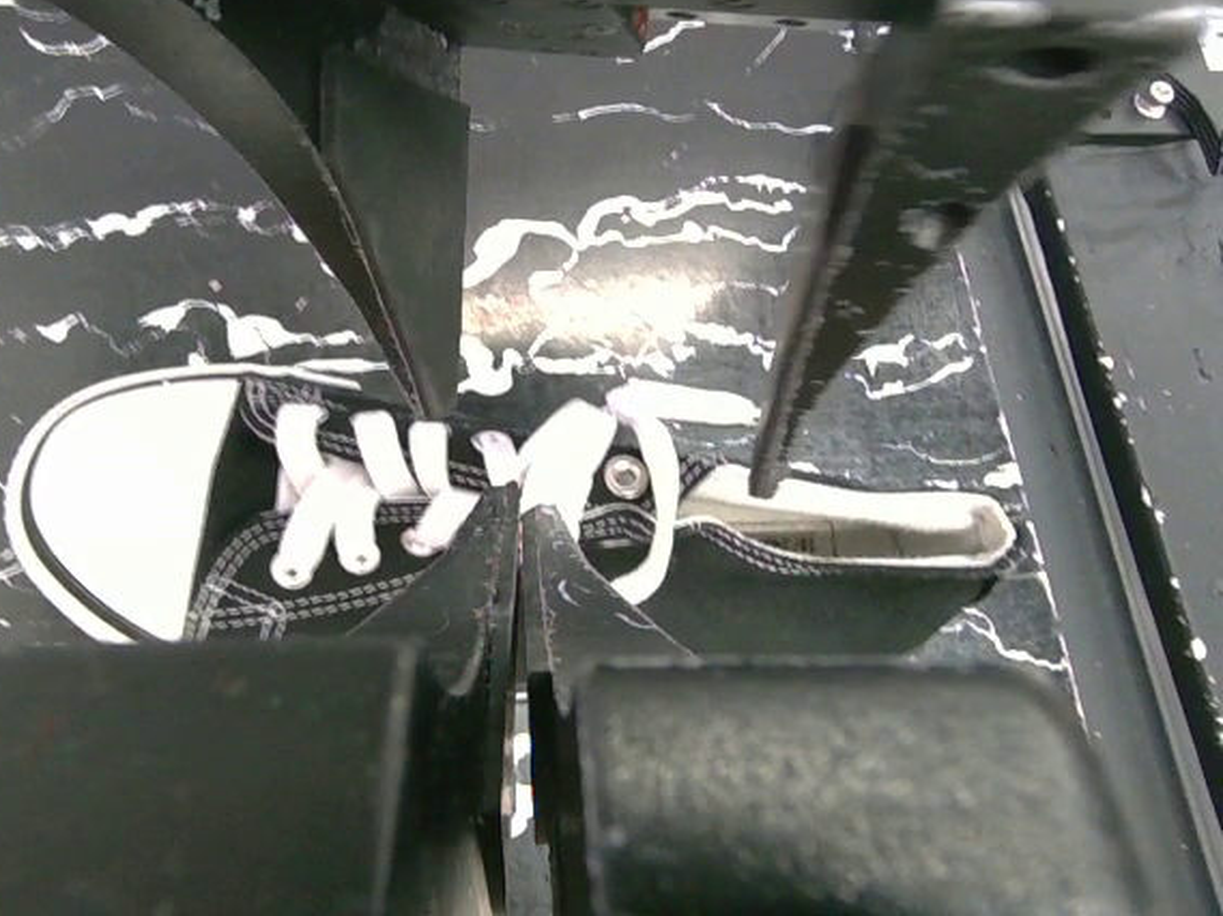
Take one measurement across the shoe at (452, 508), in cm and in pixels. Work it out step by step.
True size ≈ 24.5 cm
Endpoints: (7, 500), (1006, 519)
Size in pixels = sqrt((1006 - 7)^2 + (519 - 500)^2) = 999 px
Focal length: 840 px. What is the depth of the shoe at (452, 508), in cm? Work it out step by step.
Distance = focal length * true size / size in pixels = 840 * 24.5 / 999 = 20.6 cm
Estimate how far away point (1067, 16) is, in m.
0.068
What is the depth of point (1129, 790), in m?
0.254
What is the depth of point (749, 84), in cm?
32.8
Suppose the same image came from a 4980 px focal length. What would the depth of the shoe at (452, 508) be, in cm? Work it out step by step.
Distance = focal length * true size / size in pixels = 4980 * 24.5 / 999 = 122.1 cm
